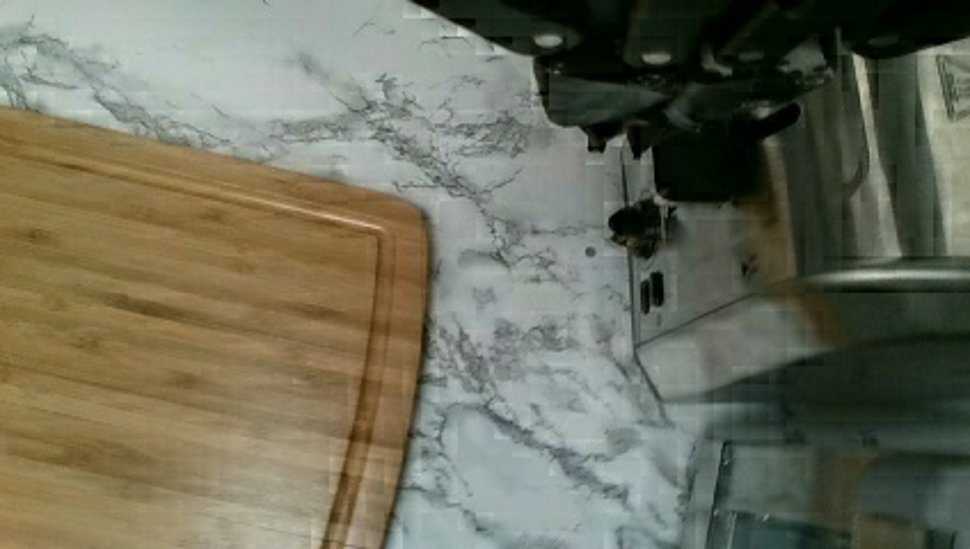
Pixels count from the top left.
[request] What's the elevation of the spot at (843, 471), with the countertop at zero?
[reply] About 4.7 inches
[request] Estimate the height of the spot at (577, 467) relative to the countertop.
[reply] About 0.0 inches
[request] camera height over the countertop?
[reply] About 14.4 inches
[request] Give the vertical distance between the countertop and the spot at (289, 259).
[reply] About 0.7 inches
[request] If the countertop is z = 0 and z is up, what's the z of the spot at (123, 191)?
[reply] About 0.8 inches
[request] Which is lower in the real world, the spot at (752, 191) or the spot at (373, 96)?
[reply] The spot at (373, 96)
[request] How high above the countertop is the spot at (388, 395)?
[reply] About 0.7 inches
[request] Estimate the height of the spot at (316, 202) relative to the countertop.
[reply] About 0.8 inches
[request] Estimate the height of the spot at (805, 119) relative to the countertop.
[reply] About 6.6 inches
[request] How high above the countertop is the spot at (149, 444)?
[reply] About 0.8 inches
